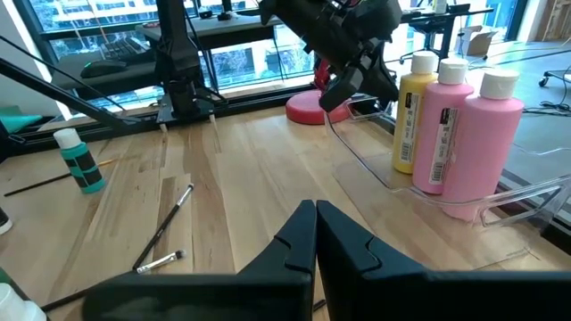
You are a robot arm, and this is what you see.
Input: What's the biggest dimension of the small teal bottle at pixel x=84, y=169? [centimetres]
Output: Looks like 10.1 cm.
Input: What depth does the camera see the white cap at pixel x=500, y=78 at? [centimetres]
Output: Somewhere near 25.5 cm.
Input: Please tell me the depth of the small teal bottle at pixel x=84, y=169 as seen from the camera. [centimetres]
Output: Approximately 43.0 cm.
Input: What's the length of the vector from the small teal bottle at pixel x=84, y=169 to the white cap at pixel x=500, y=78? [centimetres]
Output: Just about 53.4 cm.
